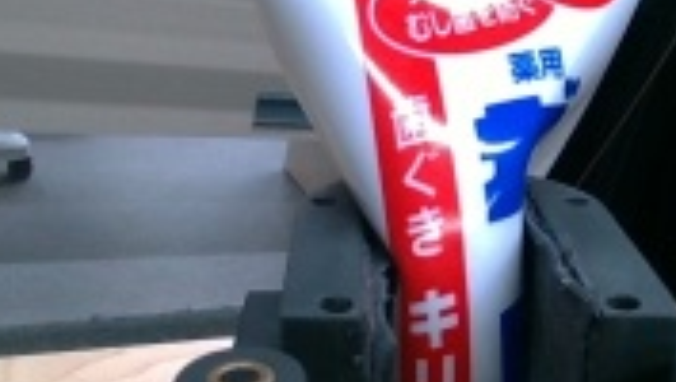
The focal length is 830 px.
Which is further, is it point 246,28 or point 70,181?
point 70,181

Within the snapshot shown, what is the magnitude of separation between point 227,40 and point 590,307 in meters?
1.407

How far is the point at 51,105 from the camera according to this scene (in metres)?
1.374

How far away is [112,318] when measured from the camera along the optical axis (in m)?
1.481

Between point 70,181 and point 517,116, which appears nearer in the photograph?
point 517,116

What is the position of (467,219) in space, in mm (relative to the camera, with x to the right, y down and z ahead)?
(14, 3, 91)

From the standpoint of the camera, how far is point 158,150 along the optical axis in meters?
2.190

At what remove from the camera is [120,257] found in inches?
65.88

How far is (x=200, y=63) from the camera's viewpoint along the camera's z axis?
144.3 centimetres

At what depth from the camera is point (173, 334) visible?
4.836 ft

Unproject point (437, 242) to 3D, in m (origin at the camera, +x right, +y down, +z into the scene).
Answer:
(0.011, 0.006, 0.091)

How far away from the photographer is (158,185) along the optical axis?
200.7 cm

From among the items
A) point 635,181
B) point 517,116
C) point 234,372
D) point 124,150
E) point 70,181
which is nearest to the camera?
point 234,372

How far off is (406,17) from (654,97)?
1459 mm

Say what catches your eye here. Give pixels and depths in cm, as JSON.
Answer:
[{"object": "tube", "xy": [460, 219], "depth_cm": 9.1}]

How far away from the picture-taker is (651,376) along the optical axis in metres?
0.076

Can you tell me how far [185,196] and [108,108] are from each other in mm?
584
